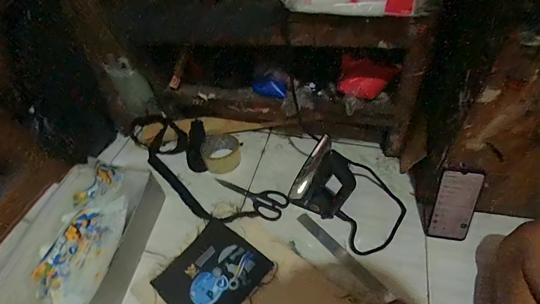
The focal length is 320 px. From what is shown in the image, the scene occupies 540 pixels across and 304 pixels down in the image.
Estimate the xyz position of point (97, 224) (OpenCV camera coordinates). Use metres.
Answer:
(-0.349, 0.146, 0.651)

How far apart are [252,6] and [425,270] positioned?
22.21 inches

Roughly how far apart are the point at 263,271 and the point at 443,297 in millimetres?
314

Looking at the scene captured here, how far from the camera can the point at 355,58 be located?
1.954 ft

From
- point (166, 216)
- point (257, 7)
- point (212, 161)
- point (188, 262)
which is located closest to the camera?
point (257, 7)

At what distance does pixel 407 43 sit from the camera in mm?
519

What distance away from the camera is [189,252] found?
2.136ft

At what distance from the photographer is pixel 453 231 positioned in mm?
616

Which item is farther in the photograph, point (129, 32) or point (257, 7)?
point (129, 32)

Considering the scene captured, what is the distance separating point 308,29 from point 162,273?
535 millimetres

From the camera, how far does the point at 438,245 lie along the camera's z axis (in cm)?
61.9

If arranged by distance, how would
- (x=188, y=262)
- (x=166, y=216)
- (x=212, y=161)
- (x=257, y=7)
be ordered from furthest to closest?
1. (x=212, y=161)
2. (x=166, y=216)
3. (x=188, y=262)
4. (x=257, y=7)

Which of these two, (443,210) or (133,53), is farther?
(133,53)

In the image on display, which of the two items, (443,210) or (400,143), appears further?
(400,143)

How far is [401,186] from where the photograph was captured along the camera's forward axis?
0.70 meters

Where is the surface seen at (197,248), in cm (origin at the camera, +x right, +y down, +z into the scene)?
(-14.6, 19.5, 64.9)

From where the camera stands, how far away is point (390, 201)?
677 millimetres

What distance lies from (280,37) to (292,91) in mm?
139

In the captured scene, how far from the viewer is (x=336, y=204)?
66.0 cm

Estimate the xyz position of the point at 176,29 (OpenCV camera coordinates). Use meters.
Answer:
(-0.198, -0.259, 0.681)

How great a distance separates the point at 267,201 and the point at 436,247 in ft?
1.14

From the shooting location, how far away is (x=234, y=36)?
0.64 metres

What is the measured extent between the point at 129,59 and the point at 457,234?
809 millimetres
